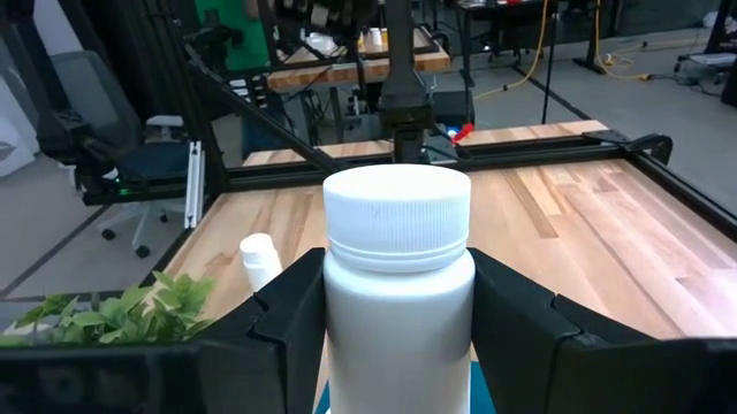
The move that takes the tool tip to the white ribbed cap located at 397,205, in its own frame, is zero centimetres to the left, three centimetres up and three centimetres back.
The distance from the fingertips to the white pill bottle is three centimetres.
